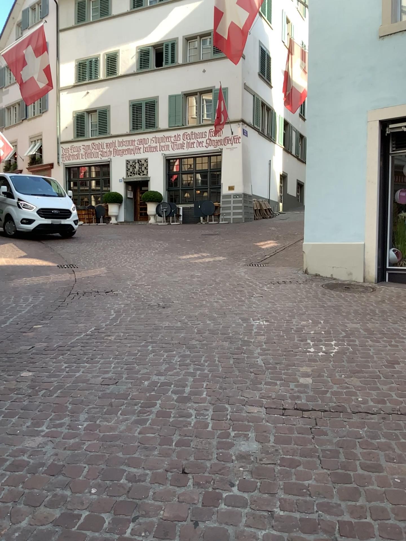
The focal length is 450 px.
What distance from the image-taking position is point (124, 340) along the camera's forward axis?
422cm

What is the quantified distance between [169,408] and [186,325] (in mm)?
1808

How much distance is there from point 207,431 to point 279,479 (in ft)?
1.83

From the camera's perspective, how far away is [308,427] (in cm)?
256

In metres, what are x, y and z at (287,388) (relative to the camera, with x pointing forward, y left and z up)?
(3.06, -0.57, -0.82)

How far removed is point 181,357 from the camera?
3746mm

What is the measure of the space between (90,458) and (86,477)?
154mm

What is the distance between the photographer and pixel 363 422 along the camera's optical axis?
2.58m

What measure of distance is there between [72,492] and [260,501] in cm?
86

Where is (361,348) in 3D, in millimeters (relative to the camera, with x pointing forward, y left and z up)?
(3795, -1329, -673)

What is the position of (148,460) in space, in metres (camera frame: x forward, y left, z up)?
(2.28, 0.28, -0.97)

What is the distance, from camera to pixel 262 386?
3.11m

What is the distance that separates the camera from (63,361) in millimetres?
3715

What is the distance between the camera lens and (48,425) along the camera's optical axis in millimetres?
2680

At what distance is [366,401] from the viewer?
9.30ft

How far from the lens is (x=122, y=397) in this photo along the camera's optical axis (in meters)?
3.02
